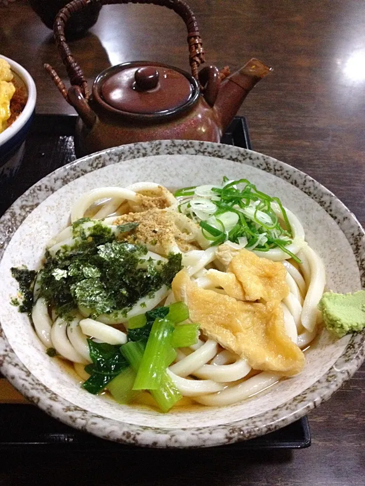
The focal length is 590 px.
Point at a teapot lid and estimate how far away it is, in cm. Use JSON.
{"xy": [145, 89], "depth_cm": 43.6}
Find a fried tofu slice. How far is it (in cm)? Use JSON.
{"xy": [242, 326], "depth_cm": 34.7}
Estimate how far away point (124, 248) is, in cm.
37.2
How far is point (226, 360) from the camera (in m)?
0.357
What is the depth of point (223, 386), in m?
0.348
